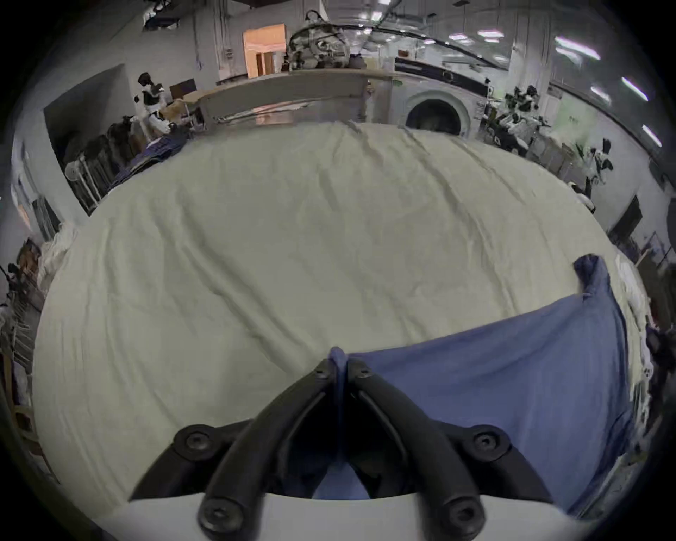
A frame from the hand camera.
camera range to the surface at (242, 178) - 27.9 cm.
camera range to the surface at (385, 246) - 20.5 cm.
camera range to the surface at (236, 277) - 17.6 cm.
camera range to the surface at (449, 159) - 35.7 cm.
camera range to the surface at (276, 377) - 13.1 cm.
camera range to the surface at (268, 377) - 13.1 cm.
